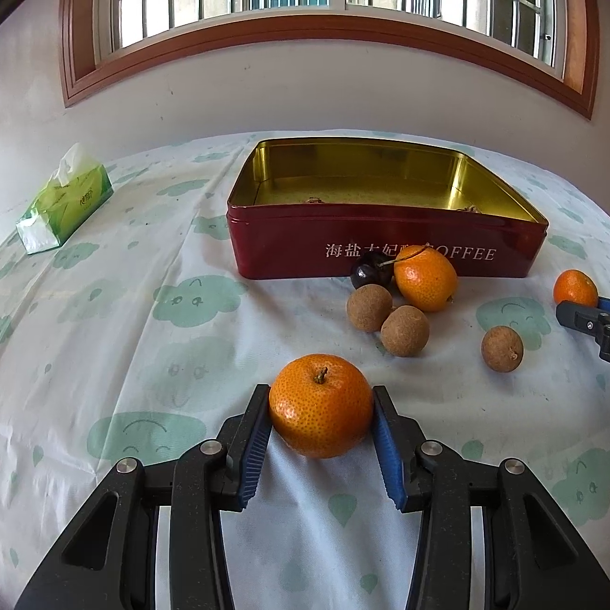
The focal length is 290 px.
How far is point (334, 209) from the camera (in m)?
0.152
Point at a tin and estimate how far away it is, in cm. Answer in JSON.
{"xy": [270, 244], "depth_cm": 16.6}
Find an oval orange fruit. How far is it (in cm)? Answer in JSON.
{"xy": [425, 278], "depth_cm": 14.8}
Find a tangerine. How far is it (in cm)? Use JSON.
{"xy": [321, 413], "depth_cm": 9.3}
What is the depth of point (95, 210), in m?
0.288
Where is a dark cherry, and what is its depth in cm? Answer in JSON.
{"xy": [366, 275], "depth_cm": 15.8}
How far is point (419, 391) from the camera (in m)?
0.131
